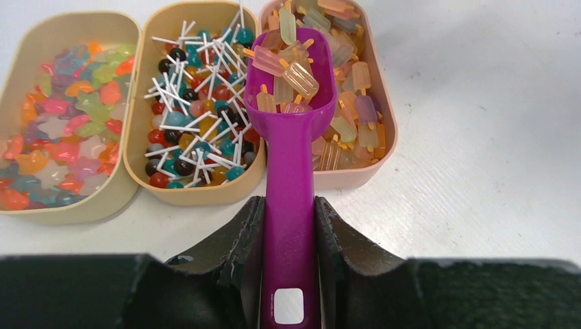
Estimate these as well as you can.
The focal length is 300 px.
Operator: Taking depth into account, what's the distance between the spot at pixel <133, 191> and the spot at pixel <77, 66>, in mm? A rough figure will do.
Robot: Around 142 millimeters
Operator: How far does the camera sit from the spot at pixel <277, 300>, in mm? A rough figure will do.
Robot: Around 107 millimeters
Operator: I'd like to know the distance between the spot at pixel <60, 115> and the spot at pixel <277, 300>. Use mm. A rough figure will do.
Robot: Around 248 millimeters
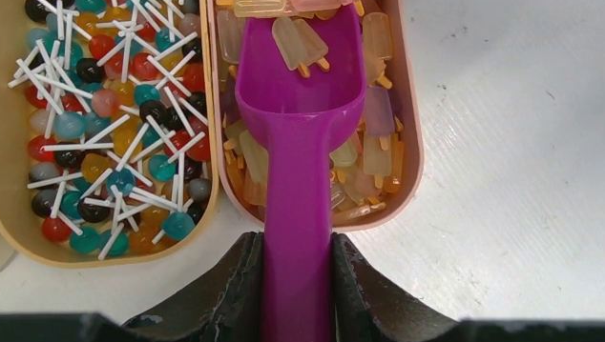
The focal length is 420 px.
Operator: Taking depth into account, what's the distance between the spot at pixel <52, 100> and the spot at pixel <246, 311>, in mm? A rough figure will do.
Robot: Around 167 millimeters
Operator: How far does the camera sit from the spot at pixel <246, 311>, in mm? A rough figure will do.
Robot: Around 88 millimeters
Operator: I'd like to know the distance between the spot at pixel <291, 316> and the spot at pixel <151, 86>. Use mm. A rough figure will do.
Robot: Around 157 millimeters
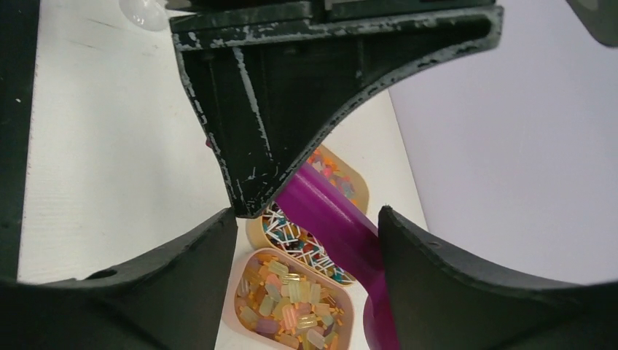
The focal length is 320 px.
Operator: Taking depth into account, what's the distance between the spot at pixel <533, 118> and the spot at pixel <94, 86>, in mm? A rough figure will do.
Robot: Around 703 millimeters
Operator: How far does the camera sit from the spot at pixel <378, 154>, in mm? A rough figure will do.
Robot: Around 703 millimeters
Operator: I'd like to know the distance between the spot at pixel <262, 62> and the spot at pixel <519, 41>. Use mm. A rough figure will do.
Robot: Around 687 millimeters
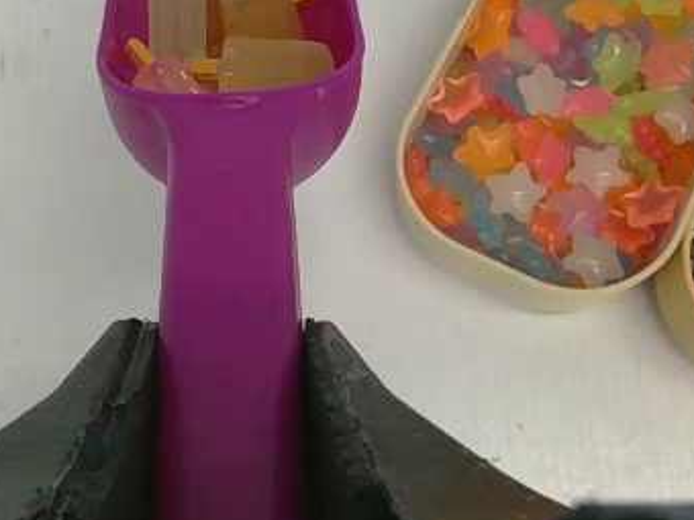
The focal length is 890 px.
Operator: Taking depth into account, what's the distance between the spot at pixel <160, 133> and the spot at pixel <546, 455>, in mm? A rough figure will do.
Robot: Around 225 millimeters
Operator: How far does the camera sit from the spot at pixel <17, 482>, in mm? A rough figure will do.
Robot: Around 78 millimeters
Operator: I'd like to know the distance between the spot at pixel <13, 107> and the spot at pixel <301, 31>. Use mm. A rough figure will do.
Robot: Around 232 millimeters
